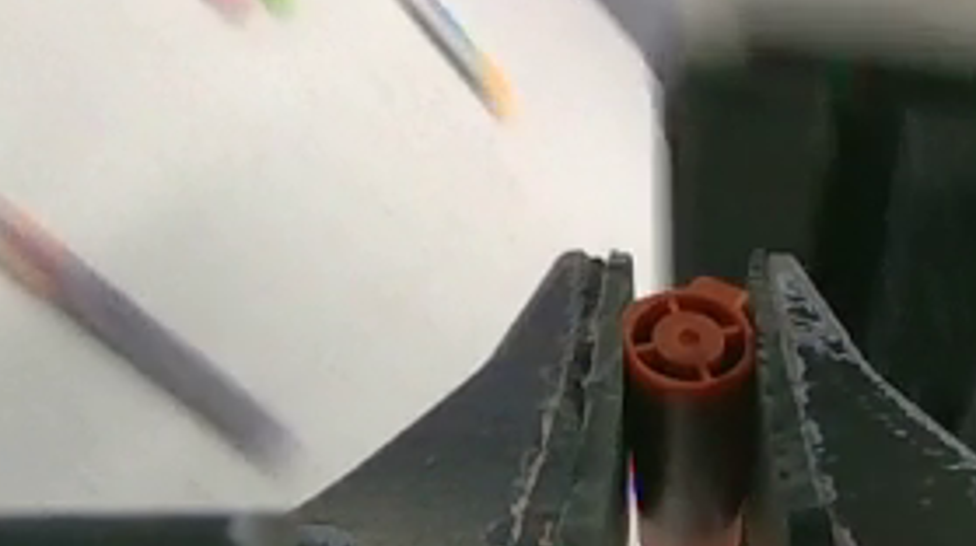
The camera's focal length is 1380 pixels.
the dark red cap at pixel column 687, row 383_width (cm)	1.1
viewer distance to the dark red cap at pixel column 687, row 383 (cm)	11.6
